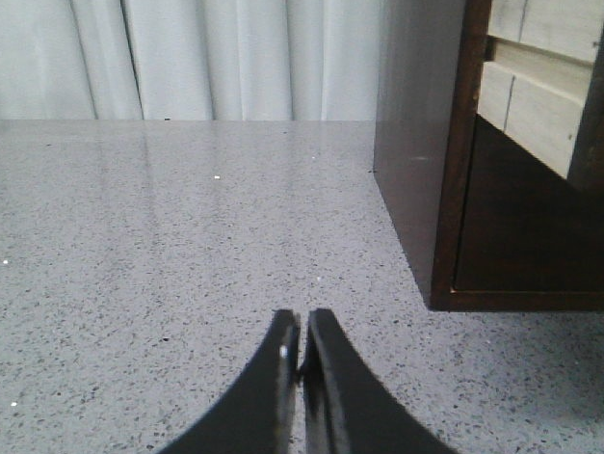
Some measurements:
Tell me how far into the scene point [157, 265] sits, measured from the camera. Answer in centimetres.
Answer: 32.7 cm
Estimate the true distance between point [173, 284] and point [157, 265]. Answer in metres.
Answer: 0.030 m
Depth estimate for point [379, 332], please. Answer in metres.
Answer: 0.260 m
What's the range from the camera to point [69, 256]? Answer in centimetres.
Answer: 33.9 cm
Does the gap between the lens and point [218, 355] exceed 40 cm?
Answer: no
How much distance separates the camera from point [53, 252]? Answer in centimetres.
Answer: 34.6 cm
